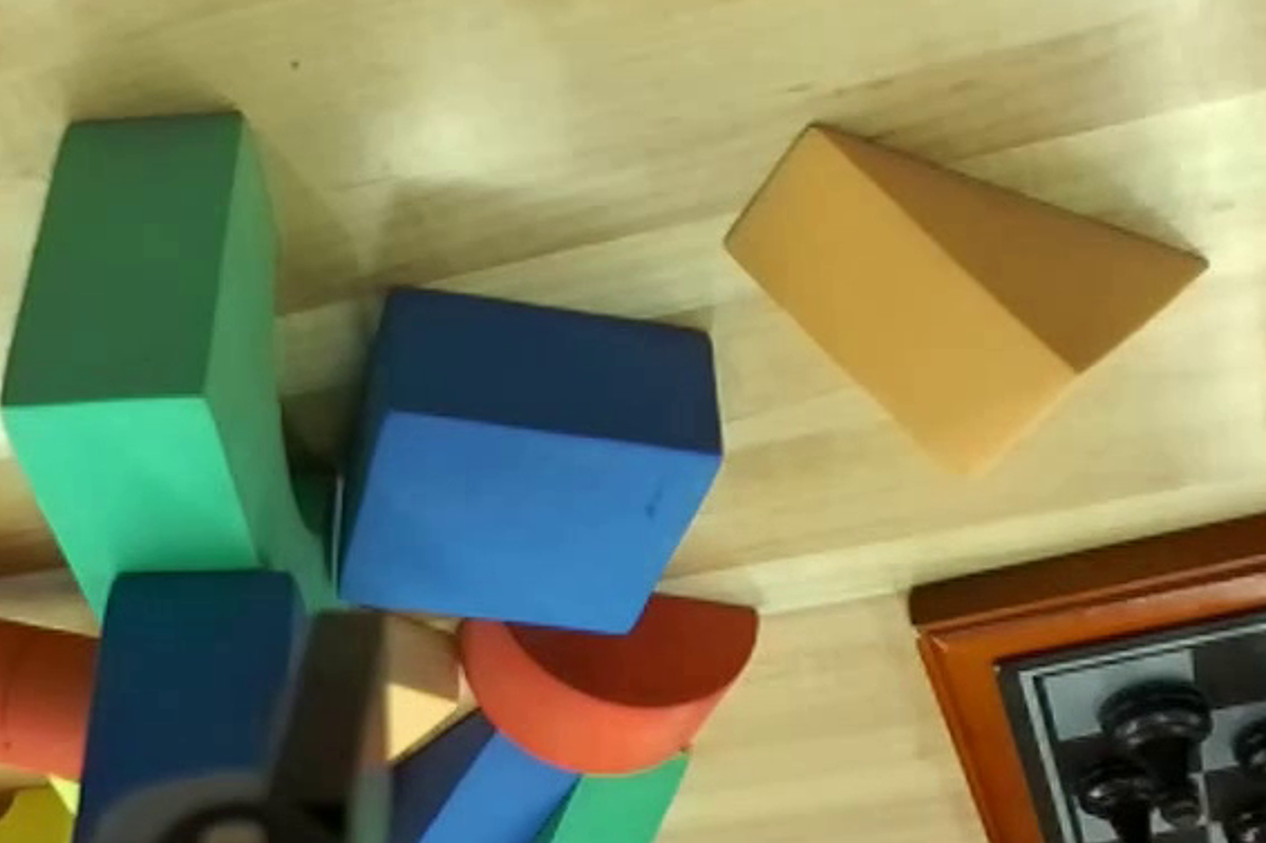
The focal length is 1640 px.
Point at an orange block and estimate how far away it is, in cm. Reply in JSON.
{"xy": [949, 282], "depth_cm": 32.2}
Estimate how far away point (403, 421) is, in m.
0.346
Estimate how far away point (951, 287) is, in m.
0.322
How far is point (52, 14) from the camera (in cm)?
30.5
